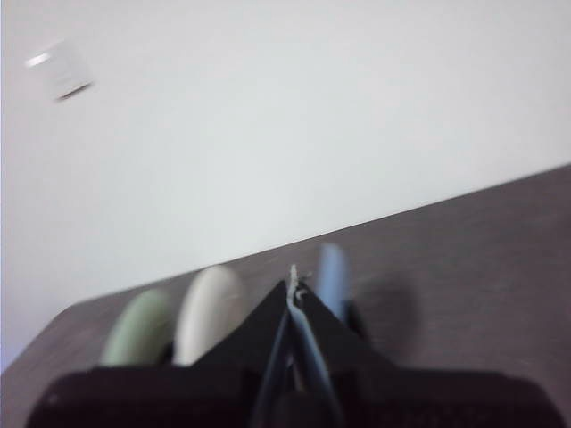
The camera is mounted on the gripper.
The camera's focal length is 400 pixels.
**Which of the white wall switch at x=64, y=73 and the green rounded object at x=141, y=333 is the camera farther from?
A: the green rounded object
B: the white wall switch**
B

